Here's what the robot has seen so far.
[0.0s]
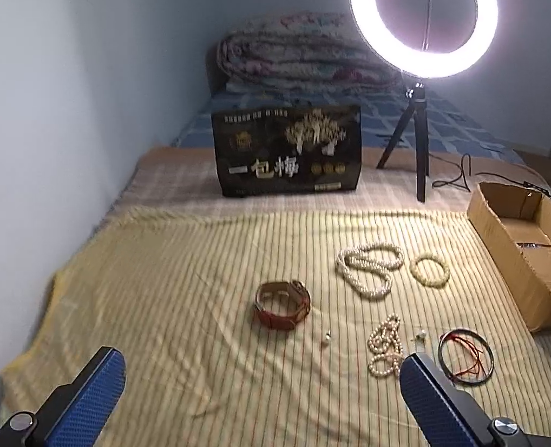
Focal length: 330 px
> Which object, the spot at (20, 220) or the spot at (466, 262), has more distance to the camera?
spot at (466, 262)
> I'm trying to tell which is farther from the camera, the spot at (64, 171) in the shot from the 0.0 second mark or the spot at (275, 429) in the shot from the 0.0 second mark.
spot at (64, 171) in the shot from the 0.0 second mark
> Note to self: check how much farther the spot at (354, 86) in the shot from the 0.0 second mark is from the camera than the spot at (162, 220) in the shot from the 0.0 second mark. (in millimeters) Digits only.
730
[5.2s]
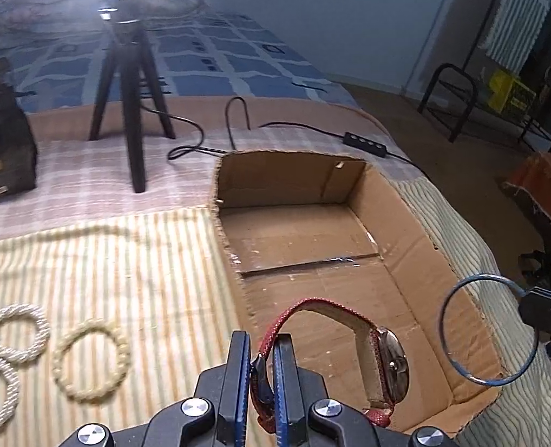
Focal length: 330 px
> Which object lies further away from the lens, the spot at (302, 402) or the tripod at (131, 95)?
tripod at (131, 95)
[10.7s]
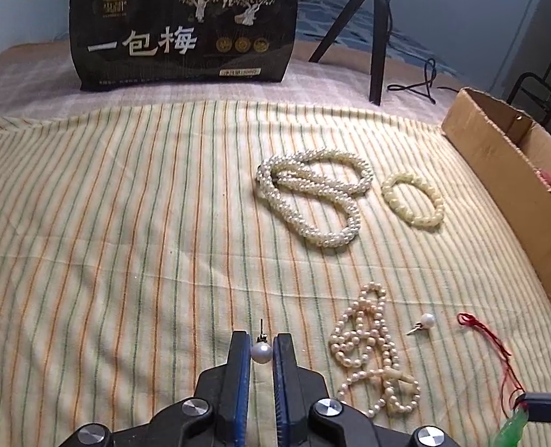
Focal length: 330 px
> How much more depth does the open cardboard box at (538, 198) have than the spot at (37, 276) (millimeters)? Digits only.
75
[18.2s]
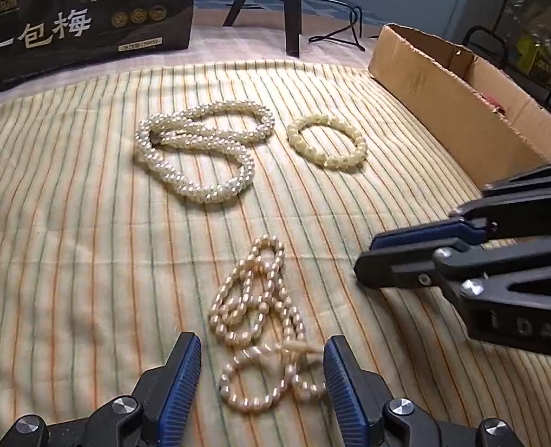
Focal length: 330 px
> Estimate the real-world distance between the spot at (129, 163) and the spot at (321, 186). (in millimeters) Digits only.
113
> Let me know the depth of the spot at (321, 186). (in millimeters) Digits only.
191
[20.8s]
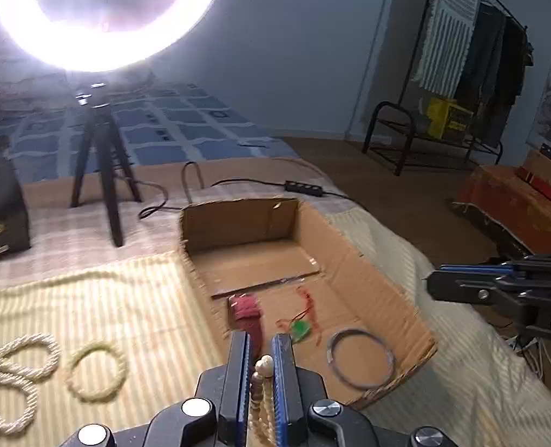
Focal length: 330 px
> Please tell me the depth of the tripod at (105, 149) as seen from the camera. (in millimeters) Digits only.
368
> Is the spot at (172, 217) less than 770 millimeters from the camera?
Yes
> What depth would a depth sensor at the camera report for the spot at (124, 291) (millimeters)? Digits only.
319
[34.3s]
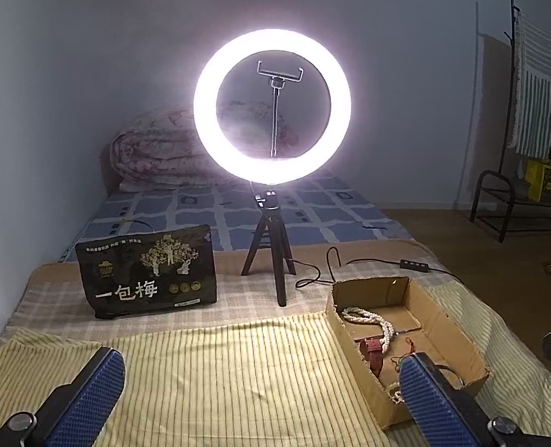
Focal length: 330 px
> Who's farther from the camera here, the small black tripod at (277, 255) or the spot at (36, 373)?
small black tripod at (277, 255)
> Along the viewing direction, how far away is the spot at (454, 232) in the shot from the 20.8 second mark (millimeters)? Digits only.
1423
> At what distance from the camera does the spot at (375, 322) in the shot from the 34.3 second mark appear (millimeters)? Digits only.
533
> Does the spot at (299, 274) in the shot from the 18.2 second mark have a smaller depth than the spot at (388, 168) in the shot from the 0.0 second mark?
Yes
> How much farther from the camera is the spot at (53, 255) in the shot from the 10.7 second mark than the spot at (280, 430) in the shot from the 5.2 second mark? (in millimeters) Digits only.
87
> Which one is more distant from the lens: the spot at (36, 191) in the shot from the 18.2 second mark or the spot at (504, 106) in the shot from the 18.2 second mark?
spot at (504, 106) in the shot from the 18.2 second mark
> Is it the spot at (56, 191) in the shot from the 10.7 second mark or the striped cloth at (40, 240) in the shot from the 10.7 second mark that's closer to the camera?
striped cloth at (40, 240) in the shot from the 10.7 second mark
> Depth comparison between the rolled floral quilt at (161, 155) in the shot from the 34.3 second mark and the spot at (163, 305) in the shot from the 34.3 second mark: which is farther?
rolled floral quilt at (161, 155) in the shot from the 34.3 second mark
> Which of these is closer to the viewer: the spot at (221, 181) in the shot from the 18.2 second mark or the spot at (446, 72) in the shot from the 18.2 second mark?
spot at (221, 181) in the shot from the 18.2 second mark
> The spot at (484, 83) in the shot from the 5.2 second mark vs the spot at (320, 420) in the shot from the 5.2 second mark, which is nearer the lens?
spot at (320, 420) in the shot from the 5.2 second mark
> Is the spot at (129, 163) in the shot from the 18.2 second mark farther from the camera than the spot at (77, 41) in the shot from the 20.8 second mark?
No
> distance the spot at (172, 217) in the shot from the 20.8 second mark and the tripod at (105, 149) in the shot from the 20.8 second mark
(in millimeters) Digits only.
140
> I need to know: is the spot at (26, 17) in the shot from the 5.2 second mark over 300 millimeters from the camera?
Yes
